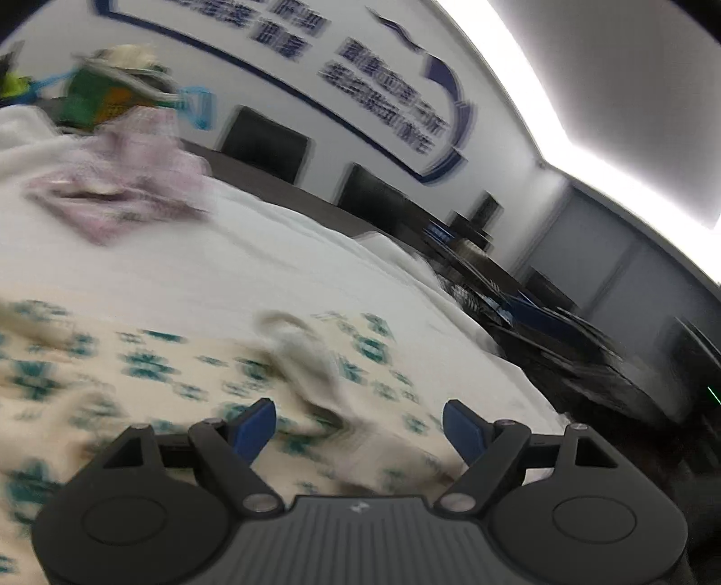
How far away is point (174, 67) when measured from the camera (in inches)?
60.49

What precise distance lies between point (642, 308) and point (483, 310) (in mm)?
3571

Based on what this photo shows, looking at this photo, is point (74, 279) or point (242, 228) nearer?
point (74, 279)

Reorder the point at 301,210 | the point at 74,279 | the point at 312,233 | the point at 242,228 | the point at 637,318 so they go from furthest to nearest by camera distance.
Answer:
the point at 637,318 → the point at 301,210 → the point at 312,233 → the point at 242,228 → the point at 74,279

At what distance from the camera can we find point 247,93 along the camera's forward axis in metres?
1.962

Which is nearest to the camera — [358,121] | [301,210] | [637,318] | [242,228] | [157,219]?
[157,219]

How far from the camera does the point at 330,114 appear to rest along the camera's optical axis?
2401mm

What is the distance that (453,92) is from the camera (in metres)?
2.669

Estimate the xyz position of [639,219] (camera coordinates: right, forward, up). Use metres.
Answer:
(3.434, 2.899, 1.315)

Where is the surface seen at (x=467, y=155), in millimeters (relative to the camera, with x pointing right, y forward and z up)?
(1207, 3291, 1922)

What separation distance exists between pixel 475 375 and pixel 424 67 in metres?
3.096

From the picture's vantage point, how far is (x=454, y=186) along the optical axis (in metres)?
3.524

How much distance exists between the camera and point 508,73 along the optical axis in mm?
2530

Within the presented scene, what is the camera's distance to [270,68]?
1.898 metres

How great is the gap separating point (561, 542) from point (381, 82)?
3.162 metres

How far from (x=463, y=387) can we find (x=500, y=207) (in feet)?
14.316

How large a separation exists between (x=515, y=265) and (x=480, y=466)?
15.474ft

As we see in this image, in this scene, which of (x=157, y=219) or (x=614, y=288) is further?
(x=614, y=288)

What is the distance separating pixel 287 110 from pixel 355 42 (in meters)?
0.832

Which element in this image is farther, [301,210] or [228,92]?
[228,92]

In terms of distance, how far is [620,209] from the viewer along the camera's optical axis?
311.6 cm

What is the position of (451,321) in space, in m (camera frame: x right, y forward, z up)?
(0.211, 0.761, 0.010)

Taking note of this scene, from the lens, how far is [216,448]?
81 millimetres
